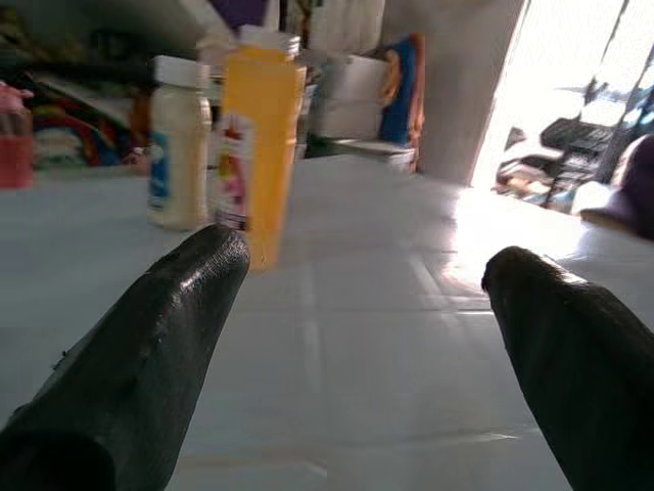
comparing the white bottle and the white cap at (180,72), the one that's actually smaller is the white cap.
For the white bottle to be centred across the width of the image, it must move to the right.
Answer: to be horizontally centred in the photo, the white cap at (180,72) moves right.
